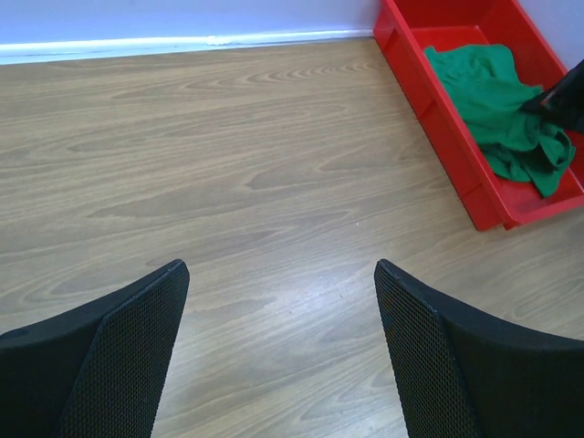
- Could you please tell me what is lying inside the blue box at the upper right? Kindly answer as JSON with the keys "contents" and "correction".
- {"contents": "a crumpled green cloth", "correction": "The box is red, not blue."}
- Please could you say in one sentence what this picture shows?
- The picture shows two dark gripper fingers above a wood-grain surface, with a green cloth in a red box at the upper right.
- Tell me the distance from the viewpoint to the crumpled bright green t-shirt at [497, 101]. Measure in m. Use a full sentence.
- Relative to the camera, the crumpled bright green t-shirt at [497, 101] sits at a depth of 0.595 meters.
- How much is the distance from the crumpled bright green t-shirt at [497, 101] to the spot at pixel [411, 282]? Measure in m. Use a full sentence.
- Going straight from the crumpled bright green t-shirt at [497, 101] to the spot at pixel [411, 282] covers 0.611 meters.
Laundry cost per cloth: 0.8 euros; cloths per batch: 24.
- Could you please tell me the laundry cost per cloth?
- The laundry cost per cloth is 0.8 euros.
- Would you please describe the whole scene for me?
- A wood-grain surface fills most of the view, with a pale bluish-white area along the top. At the upper right is a red open box holding a crumpled green cloth, with something dark reaching in over it from the right edge. Two dark, ridged gripper fingers come in from the lower left and lower right.
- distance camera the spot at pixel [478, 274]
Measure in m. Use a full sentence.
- The depth at the spot at pixel [478, 274] is 0.501 meters.
